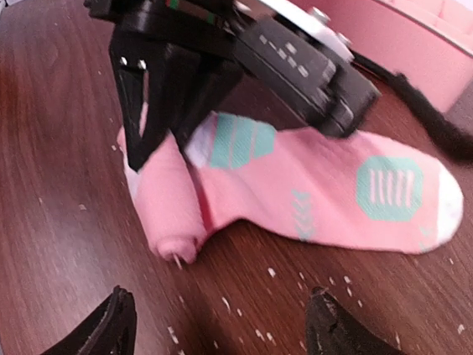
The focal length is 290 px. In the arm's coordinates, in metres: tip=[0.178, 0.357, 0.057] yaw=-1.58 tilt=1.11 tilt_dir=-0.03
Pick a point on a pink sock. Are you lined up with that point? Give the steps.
Pink sock: at (366, 191)
Where the gripper would land, going straight down: (217, 318)
Offset right in the image ~ 0.096 m
Offset up in the image ~ 0.066 m
Image right, in the arm's axes = (cos(yaw), sin(yaw)) = (cos(-1.58), sin(-1.58)) = (-0.009, -1.000)
Image up, in the arm's axes = (-sin(yaw), cos(yaw)) = (1.000, -0.009)
Move = offset right * image right + offset up * image up = 0.096 * (-0.009, -1.000) + 0.066 * (1.000, -0.009) = (0.065, -0.097) m
Goal = tip + move = (0.178, 0.357) + (0.065, -0.097) = (0.243, 0.260) m
Distance to move = sqrt(0.065**2 + (-0.097)**2) = 0.117 m
Lined up (within 0.02 m)? 0.117 >= 0.02, so no
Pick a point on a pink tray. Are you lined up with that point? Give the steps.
Pink tray: at (399, 21)
Where the gripper would land, going straight down: (217, 318)
Offset right in the image ~ 0.163 m
Offset up in the image ~ 0.195 m
Image right, in the arm's axes = (cos(yaw), sin(yaw)) = (cos(-1.58), sin(-1.58)) = (-0.009, -1.000)
Image up, in the arm's axes = (-sin(yaw), cos(yaw)) = (1.000, -0.009)
Move = offset right * image right + offset up * image up = 0.163 * (-0.009, -1.000) + 0.195 * (1.000, -0.009) = (0.194, -0.165) m
Goal = tip + move = (0.178, 0.357) + (0.194, -0.165) = (0.372, 0.192) m
Distance to move = sqrt(0.194**2 + (-0.165)**2) = 0.255 m
Lined up (within 0.02 m)? 0.255 >= 0.02, so no
